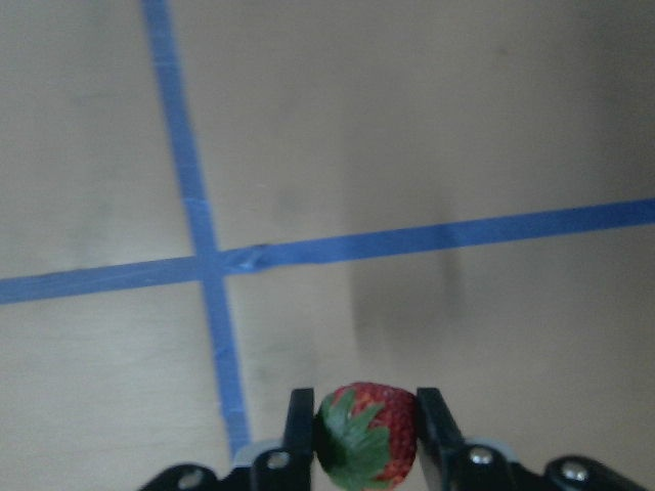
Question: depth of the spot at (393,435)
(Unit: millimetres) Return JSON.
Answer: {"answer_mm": 135}

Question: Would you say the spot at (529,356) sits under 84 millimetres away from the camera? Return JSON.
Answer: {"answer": false}

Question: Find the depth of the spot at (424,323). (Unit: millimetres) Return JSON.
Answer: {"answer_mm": 193}

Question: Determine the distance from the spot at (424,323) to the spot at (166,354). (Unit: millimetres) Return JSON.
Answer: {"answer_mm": 106}

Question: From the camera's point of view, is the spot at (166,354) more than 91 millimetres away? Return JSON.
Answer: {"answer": true}

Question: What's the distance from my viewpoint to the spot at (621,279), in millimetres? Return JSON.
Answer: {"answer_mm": 191}

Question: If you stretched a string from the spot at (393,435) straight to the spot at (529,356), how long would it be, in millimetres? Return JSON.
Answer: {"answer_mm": 88}

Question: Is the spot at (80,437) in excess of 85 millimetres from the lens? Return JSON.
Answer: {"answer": true}

